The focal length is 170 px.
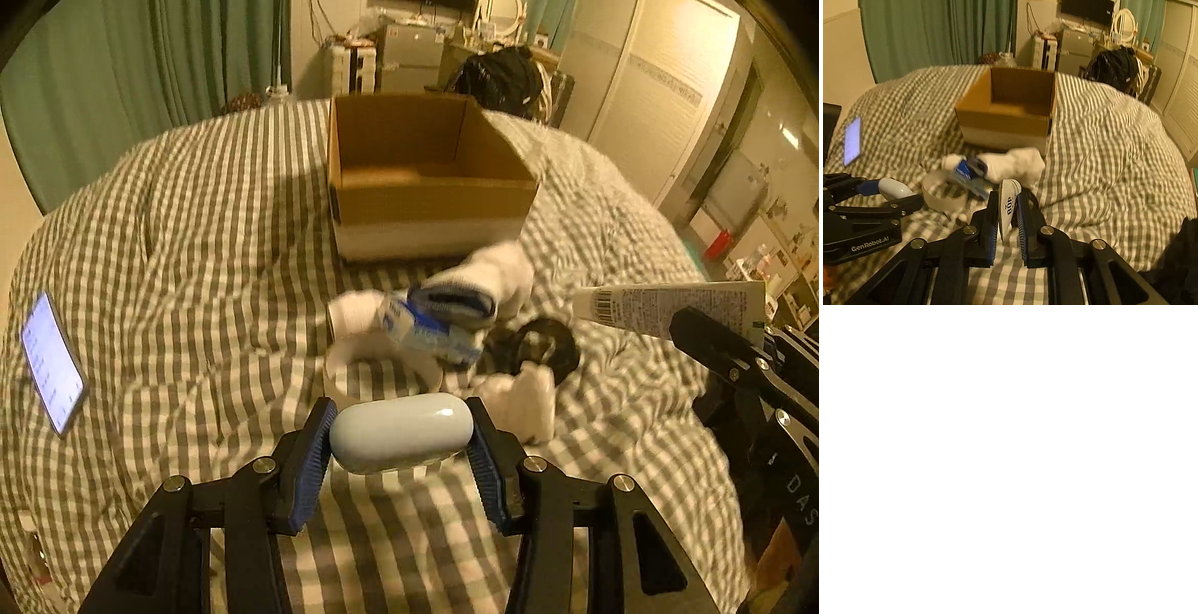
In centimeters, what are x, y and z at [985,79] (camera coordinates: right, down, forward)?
(-6.6, -19.5, 42.3)

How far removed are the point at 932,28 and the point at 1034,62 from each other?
4.155 feet

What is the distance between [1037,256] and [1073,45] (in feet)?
7.11

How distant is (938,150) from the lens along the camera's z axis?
373 mm

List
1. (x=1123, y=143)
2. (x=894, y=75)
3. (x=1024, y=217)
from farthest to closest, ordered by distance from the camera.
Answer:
(x=894, y=75), (x=1123, y=143), (x=1024, y=217)

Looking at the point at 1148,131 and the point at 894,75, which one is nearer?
the point at 1148,131

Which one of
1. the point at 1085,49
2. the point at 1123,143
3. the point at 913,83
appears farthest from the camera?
the point at 1085,49

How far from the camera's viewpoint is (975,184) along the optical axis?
0.26 metres

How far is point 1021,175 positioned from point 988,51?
2469mm

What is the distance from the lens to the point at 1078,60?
175.9 centimetres

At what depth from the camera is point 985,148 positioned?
1.222ft

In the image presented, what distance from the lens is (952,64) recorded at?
2.17 meters

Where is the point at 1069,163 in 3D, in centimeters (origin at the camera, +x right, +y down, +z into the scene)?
(12.4, 2.3, 34.7)

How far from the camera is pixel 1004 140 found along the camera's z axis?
0.33m

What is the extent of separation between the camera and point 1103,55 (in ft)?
3.67

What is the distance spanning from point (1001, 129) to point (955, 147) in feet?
0.44

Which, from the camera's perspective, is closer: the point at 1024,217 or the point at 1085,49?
the point at 1024,217

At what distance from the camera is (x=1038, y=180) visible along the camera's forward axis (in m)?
0.33

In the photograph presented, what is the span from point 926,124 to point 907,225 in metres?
0.33

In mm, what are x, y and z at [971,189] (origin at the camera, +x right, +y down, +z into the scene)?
(-63, 59, 265)

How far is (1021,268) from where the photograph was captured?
149 mm

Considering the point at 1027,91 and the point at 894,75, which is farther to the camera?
the point at 894,75

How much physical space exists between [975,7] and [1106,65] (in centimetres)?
184.0
